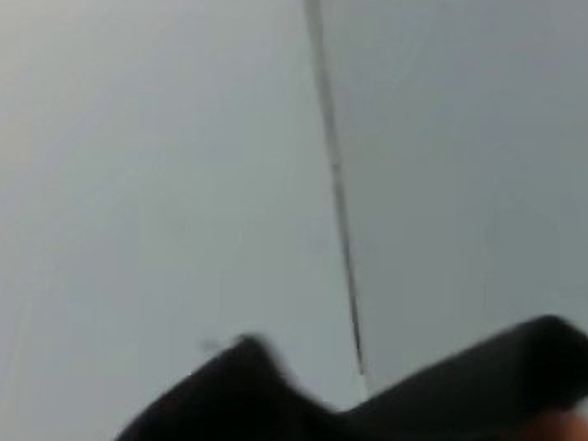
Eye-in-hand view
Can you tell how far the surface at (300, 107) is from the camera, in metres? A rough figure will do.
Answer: Approximately 0.84 metres.
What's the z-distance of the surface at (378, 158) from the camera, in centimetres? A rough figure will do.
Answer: Approximately 79 centimetres.
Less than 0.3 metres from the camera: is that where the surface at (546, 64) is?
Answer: No.
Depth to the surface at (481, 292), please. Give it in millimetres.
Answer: Approximately 703 millimetres.
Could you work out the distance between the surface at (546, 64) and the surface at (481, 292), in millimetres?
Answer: Approximately 164 millimetres.
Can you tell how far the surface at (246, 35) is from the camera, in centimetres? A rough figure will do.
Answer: Approximately 83 centimetres.
